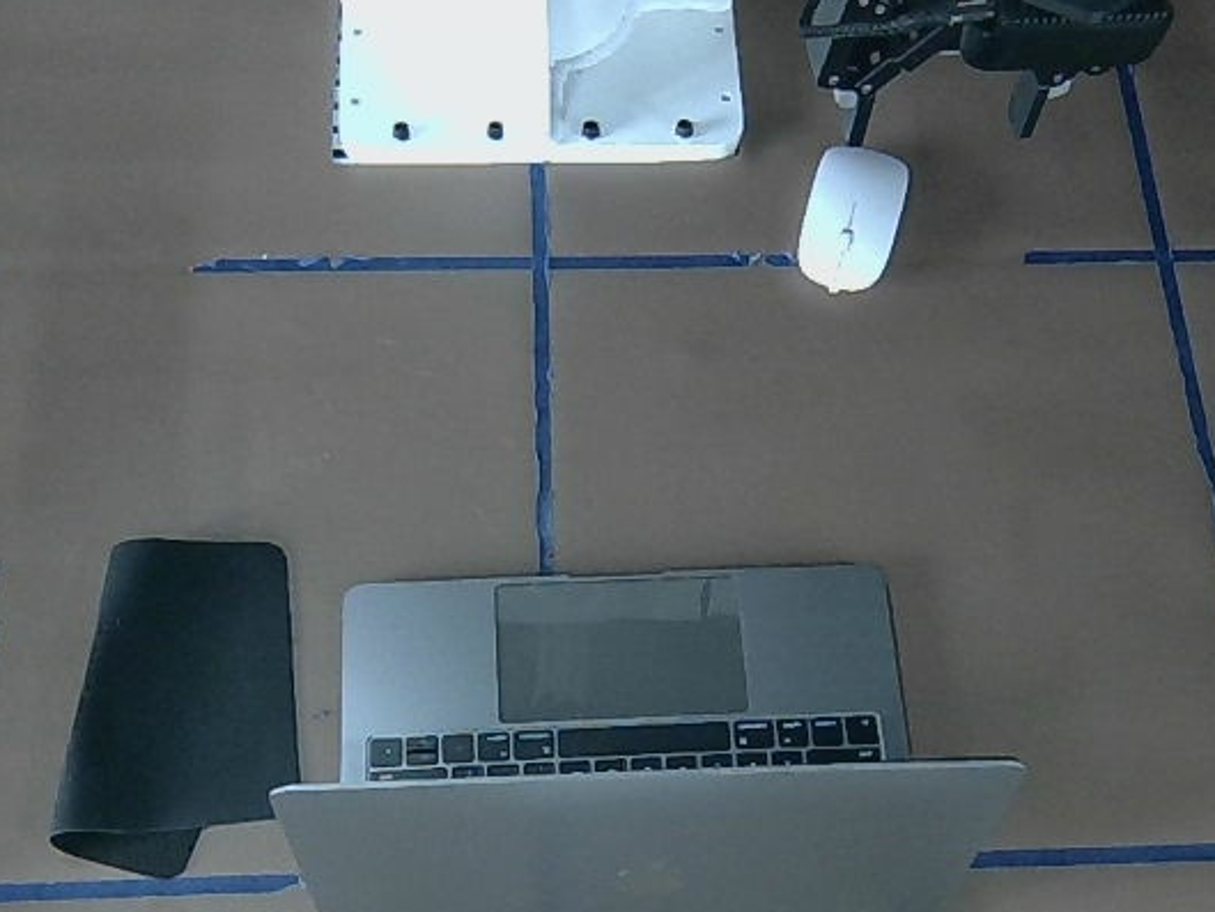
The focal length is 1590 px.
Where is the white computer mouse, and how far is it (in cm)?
(857, 198), 100.1 cm
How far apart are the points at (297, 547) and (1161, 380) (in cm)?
53.3
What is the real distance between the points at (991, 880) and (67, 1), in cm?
83.6
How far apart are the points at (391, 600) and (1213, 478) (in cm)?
49.6
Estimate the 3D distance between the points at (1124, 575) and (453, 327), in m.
0.429
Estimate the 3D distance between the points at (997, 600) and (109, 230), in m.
0.594
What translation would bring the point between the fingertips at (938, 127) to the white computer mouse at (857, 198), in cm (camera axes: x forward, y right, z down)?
17.6, -2.0, -1.7
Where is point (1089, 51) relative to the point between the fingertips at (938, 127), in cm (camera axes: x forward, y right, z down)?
-17.0, 3.3, 2.8
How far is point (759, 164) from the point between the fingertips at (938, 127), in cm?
22.9
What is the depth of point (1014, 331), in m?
0.989
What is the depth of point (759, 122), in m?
1.045
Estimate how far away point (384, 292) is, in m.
0.980
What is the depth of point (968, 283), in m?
1.009
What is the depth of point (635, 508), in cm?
92.5
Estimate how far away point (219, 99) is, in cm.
104.2
